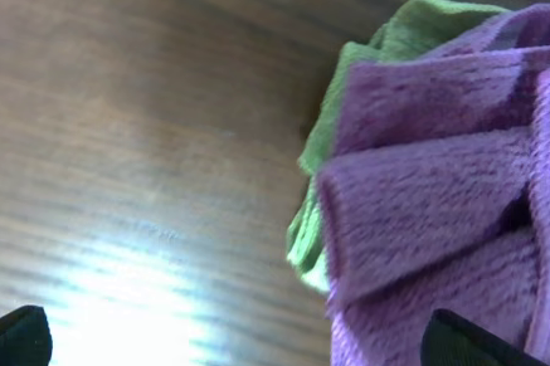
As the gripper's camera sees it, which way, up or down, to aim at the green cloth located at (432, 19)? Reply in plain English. To face the green cloth located at (432, 19) head-on, the arm should shift in its camera frame up.
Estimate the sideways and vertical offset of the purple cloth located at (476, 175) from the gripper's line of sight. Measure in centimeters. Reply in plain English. In the plane normal to the approach direction, the tool must move to align with the purple cloth located at (476, 175) by 7.2 cm right and 2.2 cm up.
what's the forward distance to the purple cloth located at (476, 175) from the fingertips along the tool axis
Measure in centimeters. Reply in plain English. Only counting the approach direction, the purple cloth located at (476, 175) is forward of the fingertip plane by 3.8 cm.
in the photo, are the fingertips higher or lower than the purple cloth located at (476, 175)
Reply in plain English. In the photo, the fingertips appear lower than the purple cloth located at (476, 175).
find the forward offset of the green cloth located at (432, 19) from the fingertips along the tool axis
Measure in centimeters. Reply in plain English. The gripper's remaining advance to be level with the green cloth located at (432, 19) is 10.3 cm.
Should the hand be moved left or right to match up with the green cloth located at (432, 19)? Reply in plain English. For alignment with the green cloth located at (432, 19), the direction of travel is right.
